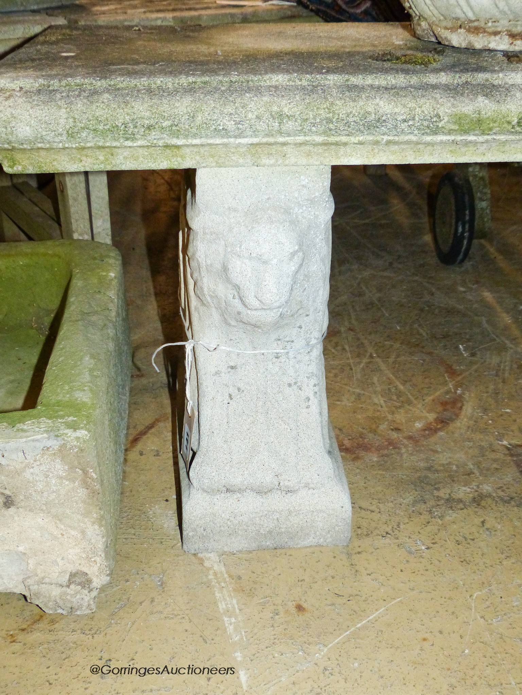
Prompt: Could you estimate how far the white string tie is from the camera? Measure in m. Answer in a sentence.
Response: In this image, the depth of the white string tie is roughly 1.12 metres.

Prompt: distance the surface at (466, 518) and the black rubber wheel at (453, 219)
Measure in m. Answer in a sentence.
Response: The distance from the surface at (466, 518) to the black rubber wheel at (453, 219) is 0.65 metres.

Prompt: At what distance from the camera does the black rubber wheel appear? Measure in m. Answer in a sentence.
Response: Along the camera's viewing axis, the black rubber wheel is 1.76 metres out.

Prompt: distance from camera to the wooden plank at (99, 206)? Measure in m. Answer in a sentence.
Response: The wooden plank at (99, 206) lies at roughly 1.61 metres from the camera.

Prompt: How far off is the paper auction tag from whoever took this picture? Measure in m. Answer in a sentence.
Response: Looking through the camera, the paper auction tag is about 1.24 metres away.

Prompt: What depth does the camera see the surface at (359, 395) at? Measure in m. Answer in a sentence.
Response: Relative to the camera, the surface at (359, 395) sits at a depth of 1.45 metres.

